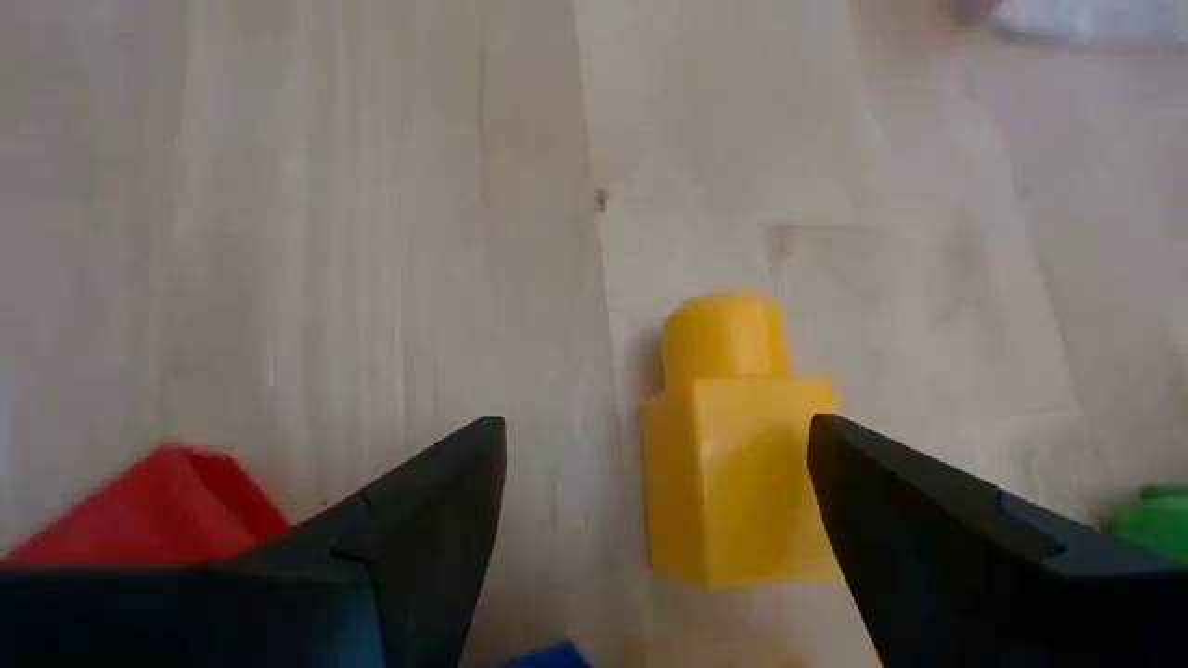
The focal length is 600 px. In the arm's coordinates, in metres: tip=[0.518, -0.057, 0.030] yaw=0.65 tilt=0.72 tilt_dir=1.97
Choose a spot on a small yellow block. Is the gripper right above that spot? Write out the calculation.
Small yellow block: at (732, 446)
Where the gripper would land: (617, 459)
Offset right in the image ~ 0.015 m
Offset up in the image ~ 0.000 m
Image right, in the arm's axes = (cos(yaw), sin(yaw)) = (cos(0.65), sin(0.65)) = (0.796, 0.605)
Image up, in the arm's axes = (-sin(yaw), cos(yaw)) = (-0.605, 0.796)
Move = offset right * image right + offset up * image up = 0.015 * (0.796, 0.605) + 0.000 * (-0.605, 0.796) = (0.012, 0.009) m
Goal = tip + move = (0.518, -0.057) + (0.012, 0.009) = (0.530, -0.048) m
Length of the move = sqrt(0.012**2 + 0.009**2) = 0.015 m
Lined up (within 0.02 m)? 0.015 < 0.02, so yes
